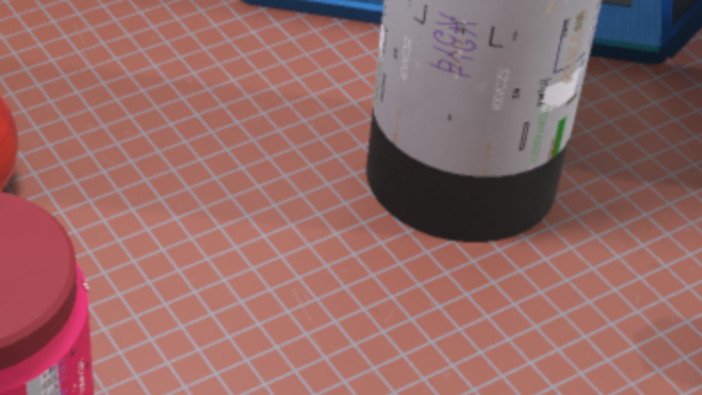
(1) Is the point at (296,7) nearer than 1800 mm to the camera or not? True or false?
Solution: true
(2) The point at (470,0) or the point at (358,190): which one is farther away from the camera?
Solution: the point at (358,190)
(3) Report the depth value at the point at (612,312). Use millimeters.
Solution: 647 mm
(4) what is distance of the point at (458,293) to the camera
Use millimeters.
Solution: 648 mm
(5) Determine whether the point at (151,333) is located at a distance greater than 460 mm from the camera. True or false?
Solution: true
(6) Give me the depth of the point at (353,360). Use millimeters.
Solution: 616 mm
(7) If you stretched a string from the point at (470,0) straight to the point at (151,333), how long would it be in millimeters?
Solution: 187 mm
(8) Quick check: how far is the point at (353,360) from the point at (296,7) in millimeters?
Solution: 234 mm
